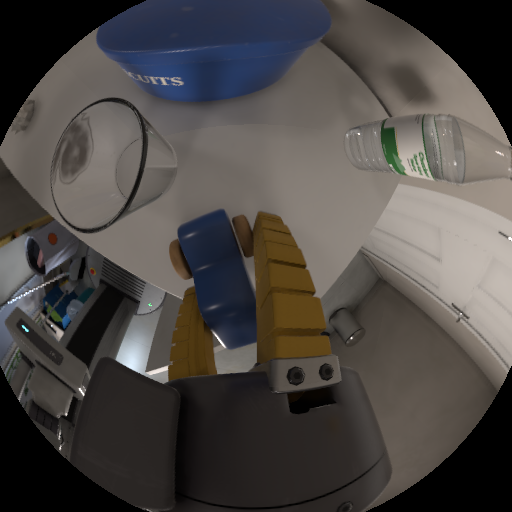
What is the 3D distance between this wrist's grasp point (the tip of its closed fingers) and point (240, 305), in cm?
4.4

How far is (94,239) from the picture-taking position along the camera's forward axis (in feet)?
0.450

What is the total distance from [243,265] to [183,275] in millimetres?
45

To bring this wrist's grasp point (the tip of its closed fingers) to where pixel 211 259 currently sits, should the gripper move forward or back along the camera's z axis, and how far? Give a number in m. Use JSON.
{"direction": "back", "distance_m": 0.031}

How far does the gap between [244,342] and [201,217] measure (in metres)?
0.094

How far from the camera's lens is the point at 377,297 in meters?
1.476

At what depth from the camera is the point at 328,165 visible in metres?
0.166

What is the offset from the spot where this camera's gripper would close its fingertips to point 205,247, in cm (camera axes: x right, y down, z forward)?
(-2.8, -2.5, -3.3)

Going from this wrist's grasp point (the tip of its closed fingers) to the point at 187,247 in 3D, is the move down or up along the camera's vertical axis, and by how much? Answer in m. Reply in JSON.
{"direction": "up", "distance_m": 0.025}

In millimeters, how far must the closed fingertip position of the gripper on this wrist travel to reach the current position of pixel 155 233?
113

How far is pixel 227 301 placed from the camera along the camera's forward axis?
9.7 centimetres

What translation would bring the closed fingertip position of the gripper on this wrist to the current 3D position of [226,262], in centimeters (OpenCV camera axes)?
(-1.4, -1.5, -3.0)

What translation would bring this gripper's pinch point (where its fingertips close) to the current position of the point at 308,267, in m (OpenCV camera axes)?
(0.076, -0.004, 0.079)

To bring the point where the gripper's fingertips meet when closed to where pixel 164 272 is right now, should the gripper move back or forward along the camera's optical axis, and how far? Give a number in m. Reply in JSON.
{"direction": "forward", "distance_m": 0.038}

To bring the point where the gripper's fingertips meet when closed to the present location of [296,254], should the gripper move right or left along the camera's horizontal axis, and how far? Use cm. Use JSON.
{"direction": "right", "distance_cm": 2.2}

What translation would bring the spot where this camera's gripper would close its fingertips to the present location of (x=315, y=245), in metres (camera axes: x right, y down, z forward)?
(0.082, -0.033, 0.067)

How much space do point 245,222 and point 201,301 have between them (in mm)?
59

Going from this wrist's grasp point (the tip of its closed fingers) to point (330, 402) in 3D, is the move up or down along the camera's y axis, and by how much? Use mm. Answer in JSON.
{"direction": "down", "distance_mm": 18}

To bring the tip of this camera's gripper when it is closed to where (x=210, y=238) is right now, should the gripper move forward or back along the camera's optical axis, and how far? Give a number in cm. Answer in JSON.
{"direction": "back", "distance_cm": 3.4}

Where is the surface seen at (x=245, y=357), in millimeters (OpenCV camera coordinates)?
(-113, 1088, 1569)
